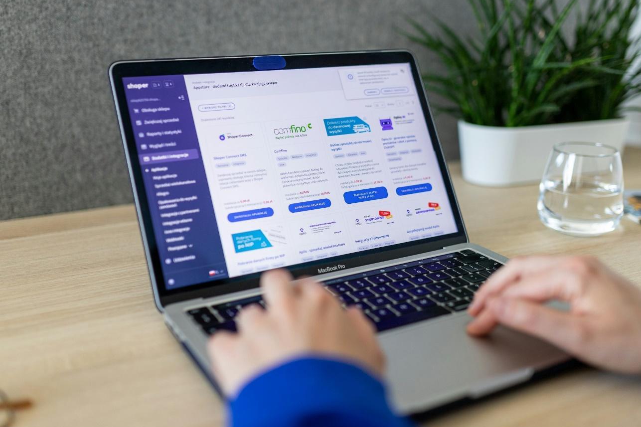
The laptop keyboard @ x=388, y=292 and the glass of water @ x=582, y=189 sit about 27.6 cm from each other.
The macbook pro laptop @ x=312, y=207 has a depth from the camera of 72.3 cm.
The glass of water @ x=582, y=189 has a depth from the camera of 84.4 cm.
Of the two, the white plant pot and the laptop keyboard, the one nearest the camera is the laptop keyboard.
The spot at x=493, y=353 lies at roughly 59.3 cm from the camera.
The spot at x=304, y=20 sits 100.5 cm from the camera.
Between the white plant pot @ x=526, y=147 and the macbook pro laptop @ x=312, y=207, the distance is 37.0 cm.
The Euclidean distance from the spot at x=304, y=20 to the spot at x=308, y=101 measures 28.6 cm.
